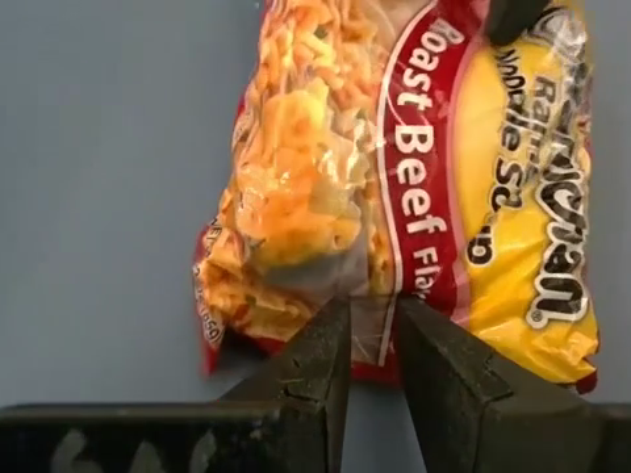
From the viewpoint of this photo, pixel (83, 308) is 112 millimetres away.
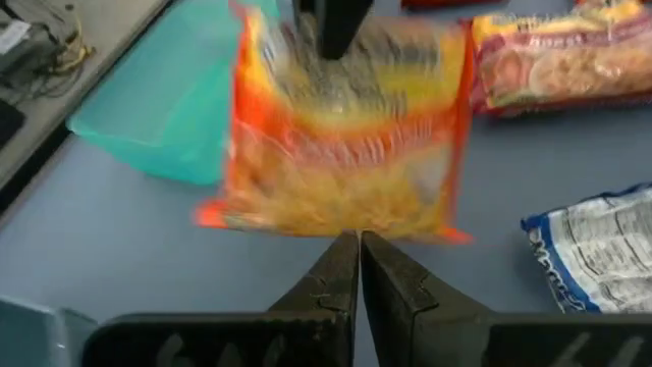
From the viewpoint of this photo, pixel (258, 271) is 230 millimetres away.
